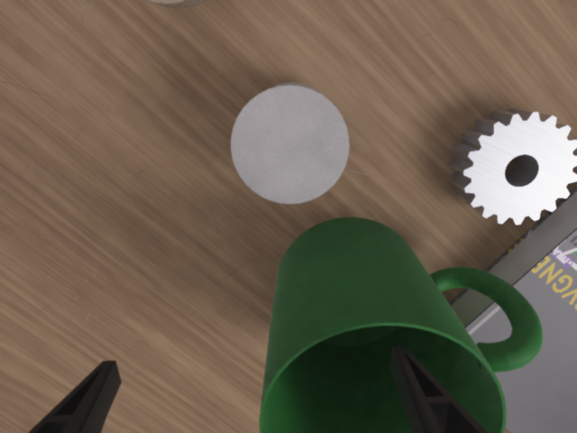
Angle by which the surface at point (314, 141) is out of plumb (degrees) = 90
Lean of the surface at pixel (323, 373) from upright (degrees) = 1
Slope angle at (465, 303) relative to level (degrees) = 90
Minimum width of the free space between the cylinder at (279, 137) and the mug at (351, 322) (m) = 0.027
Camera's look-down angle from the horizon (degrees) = 71
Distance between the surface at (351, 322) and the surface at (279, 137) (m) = 0.072
